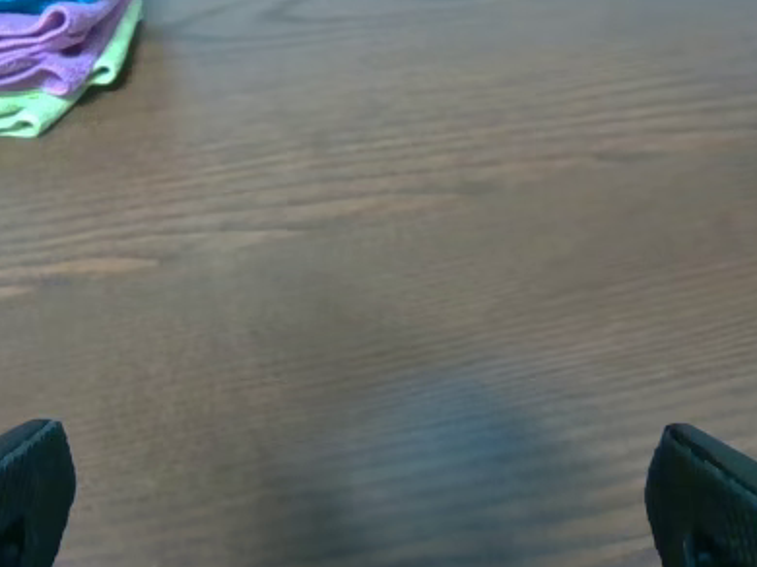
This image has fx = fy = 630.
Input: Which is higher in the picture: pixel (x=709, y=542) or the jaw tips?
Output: the jaw tips
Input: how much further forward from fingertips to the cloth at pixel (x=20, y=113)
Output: about 12.9 in
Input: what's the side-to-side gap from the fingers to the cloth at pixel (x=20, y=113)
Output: 8.5 in left
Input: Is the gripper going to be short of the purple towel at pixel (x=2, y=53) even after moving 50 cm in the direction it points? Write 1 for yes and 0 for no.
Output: 0
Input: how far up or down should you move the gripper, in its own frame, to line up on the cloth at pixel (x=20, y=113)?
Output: 1.5 in down
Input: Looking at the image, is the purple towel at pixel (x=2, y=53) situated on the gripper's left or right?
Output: left
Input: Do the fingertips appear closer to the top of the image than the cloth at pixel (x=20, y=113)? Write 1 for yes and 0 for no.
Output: 0
